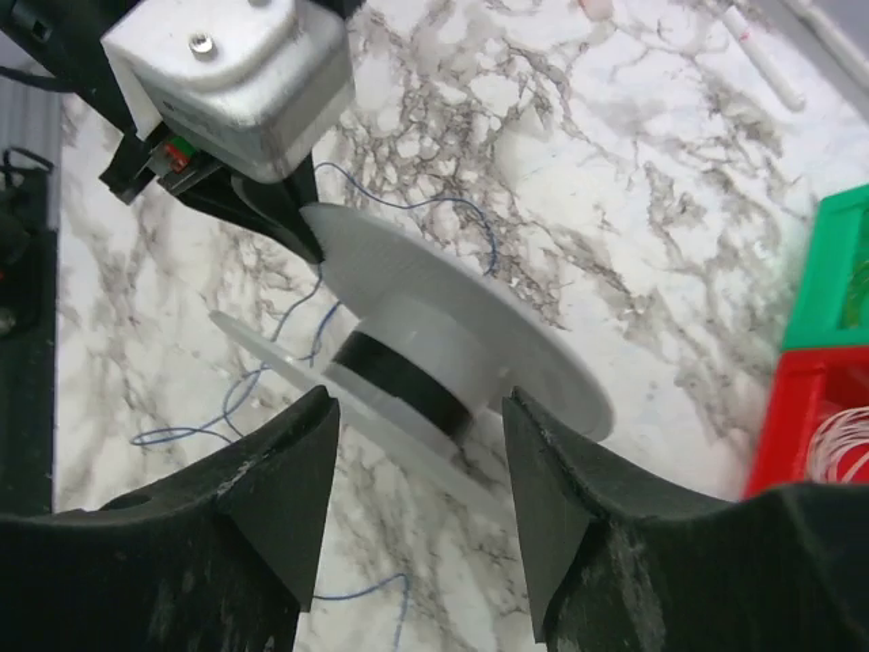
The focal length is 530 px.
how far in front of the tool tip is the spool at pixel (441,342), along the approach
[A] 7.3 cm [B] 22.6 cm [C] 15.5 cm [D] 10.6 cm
A

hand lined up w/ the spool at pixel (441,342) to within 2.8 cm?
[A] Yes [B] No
B

